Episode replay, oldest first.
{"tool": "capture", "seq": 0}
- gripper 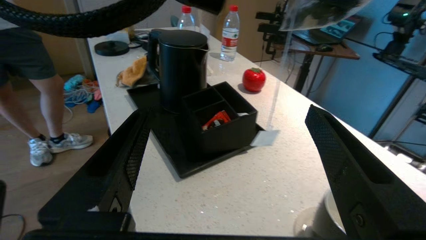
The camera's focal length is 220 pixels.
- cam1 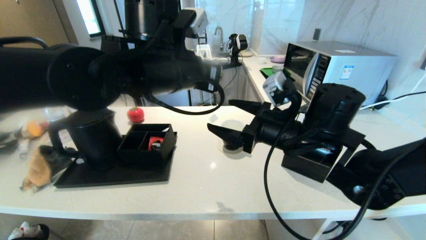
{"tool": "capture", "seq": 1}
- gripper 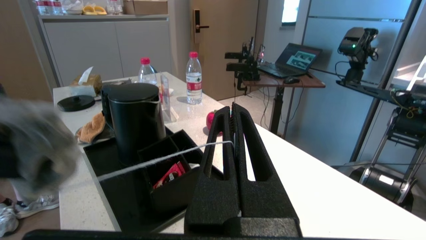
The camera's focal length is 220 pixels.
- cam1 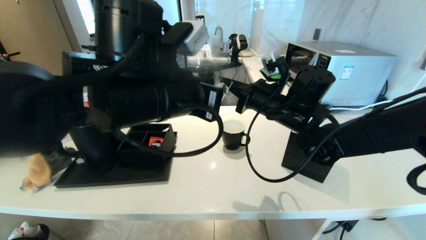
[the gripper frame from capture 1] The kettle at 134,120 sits 502 mm from the camera.
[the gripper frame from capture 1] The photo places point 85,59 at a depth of 1922 mm.
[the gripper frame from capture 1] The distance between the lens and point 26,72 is 1873 mm.
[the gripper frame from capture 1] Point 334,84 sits 1476 mm from the camera.
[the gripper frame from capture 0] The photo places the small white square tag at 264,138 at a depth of 530 mm.
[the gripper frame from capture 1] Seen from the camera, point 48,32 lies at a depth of 1699 mm.
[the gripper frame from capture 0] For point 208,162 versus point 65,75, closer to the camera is point 208,162.
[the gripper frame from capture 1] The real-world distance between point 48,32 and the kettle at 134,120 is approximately 1806 mm.
